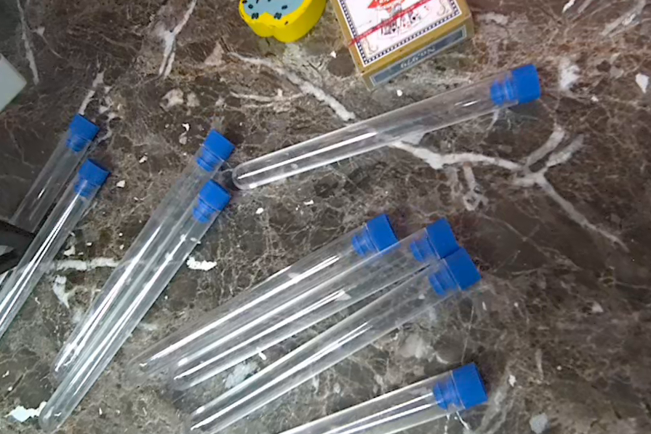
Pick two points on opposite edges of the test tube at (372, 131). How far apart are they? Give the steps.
Actual size ≈ 16.0 cm
Opposite edges: (231, 176), (539, 79)
Apparent size = √((539 − 231)² + (176 − 79)²) = 323 px
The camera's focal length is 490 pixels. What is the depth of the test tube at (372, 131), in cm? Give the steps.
Distance = focal length × actual size ÷ apparent size = 490 × 16.0 ÷ 323 = 24.3 cm
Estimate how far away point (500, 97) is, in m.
0.226
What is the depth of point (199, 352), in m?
0.259
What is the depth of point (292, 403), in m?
0.237
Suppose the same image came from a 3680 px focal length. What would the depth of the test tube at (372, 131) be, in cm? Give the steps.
Distance = focal length × actual size ÷ apparent size = 3680 × 16.0 ÷ 323 = 182.3 cm
